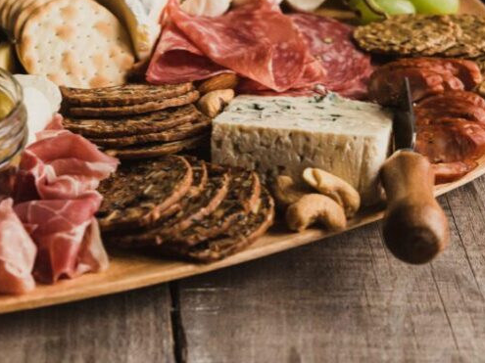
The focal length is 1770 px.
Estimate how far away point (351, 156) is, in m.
0.809
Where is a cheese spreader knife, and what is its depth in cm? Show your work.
Pixel: (412, 195)
Endpoints: (406, 78), (419, 263)
Span in pixels = sqrt((419 - 406)**2 + (263 - 78)**2) = 185 px
Real span ~ 7.9 cm
Depth = focal length * real span / span in pixels = 1770 * 7.9 / 185 = 75.6 cm
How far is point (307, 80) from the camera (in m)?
0.905
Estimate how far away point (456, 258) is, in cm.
80.0
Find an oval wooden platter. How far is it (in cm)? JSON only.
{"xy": [121, 260], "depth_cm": 77.1}
